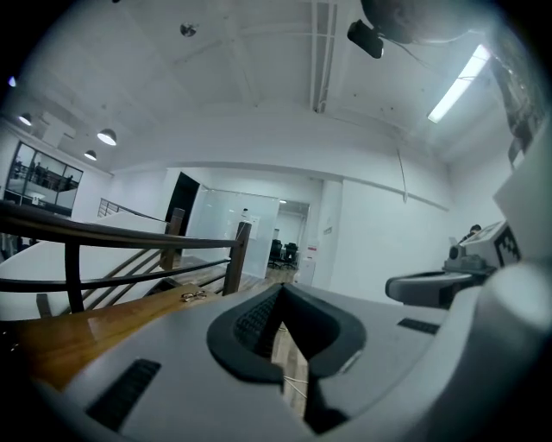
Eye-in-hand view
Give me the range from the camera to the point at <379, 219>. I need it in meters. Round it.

Approx. 1.52 m.

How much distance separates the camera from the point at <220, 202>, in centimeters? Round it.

Approx. 403 cm.

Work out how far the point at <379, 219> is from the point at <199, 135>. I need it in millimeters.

Approx. 3435 mm.

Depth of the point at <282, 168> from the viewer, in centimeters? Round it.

Approx. 183 cm.

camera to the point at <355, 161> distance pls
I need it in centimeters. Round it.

Approx. 166 cm.

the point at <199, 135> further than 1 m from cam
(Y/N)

Y.

